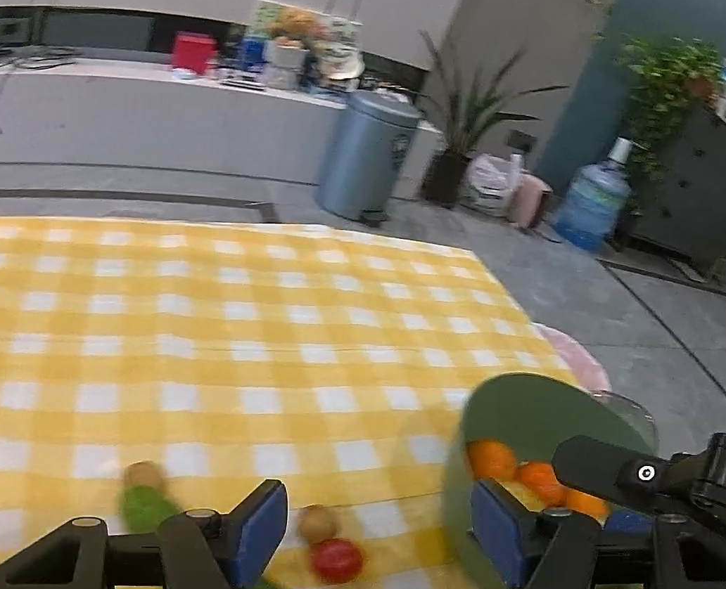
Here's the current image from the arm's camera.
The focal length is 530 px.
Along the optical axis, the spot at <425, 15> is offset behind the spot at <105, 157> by 1.1 ft.
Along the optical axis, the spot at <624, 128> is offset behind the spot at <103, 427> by 6.9 ft.
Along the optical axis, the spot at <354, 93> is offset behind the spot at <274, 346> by 3.7 ft.
